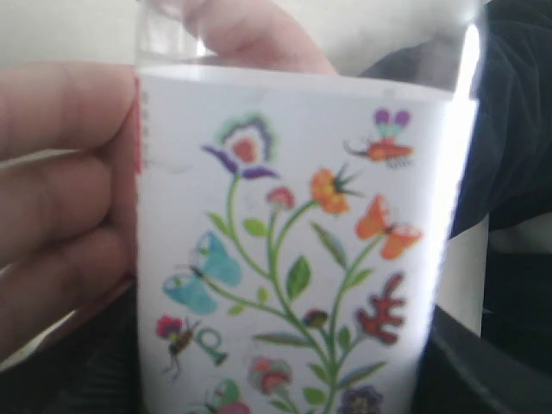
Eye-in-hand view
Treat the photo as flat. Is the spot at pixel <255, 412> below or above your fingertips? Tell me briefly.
In the photo, the spot at pixel <255, 412> is below the fingertips.
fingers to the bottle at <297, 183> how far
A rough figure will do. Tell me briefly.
Measured from the fingertips, the bottle at <297, 183> is 6 cm away.
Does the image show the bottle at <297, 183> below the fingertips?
No.
